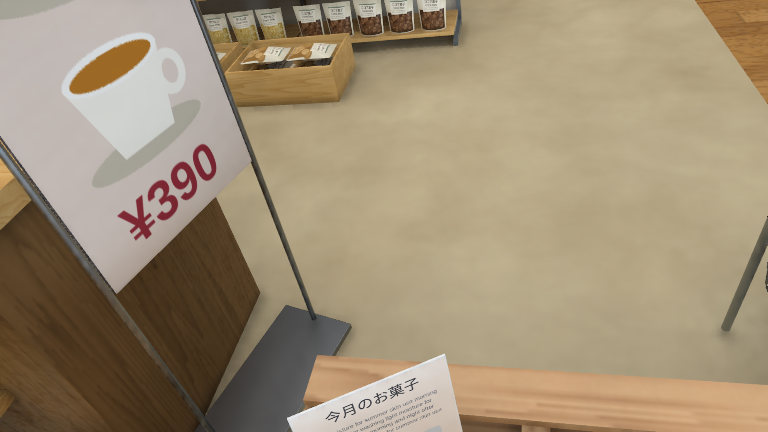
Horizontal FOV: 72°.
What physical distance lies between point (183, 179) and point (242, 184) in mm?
1240

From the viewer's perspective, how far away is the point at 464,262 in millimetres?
1724

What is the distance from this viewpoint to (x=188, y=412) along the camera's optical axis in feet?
4.49

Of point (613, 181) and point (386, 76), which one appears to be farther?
point (386, 76)

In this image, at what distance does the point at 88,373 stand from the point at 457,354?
90.0cm

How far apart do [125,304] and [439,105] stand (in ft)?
5.76

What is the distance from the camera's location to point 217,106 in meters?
1.09

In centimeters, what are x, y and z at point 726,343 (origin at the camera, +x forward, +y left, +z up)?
(136.7, -89.0, -33.1)

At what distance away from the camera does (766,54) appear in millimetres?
2407

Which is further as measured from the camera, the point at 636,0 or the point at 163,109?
the point at 636,0

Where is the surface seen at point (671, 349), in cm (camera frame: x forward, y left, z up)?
(137.8, -75.3, -35.0)

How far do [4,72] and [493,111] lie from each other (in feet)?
6.50

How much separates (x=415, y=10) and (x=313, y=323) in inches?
90.15

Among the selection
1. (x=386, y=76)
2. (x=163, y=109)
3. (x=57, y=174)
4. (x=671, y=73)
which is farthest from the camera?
(x=386, y=76)

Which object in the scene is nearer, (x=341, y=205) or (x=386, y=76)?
(x=341, y=205)

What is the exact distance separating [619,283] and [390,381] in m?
1.16

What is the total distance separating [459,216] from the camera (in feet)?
6.22

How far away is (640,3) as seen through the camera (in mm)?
3038

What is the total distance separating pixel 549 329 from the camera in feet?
4.86

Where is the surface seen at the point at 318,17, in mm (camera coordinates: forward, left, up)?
(3042, 379, 1148)

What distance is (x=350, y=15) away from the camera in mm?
3010

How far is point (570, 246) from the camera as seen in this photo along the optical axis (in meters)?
1.71

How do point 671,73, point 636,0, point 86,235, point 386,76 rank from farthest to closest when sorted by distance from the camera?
point 636,0
point 386,76
point 671,73
point 86,235
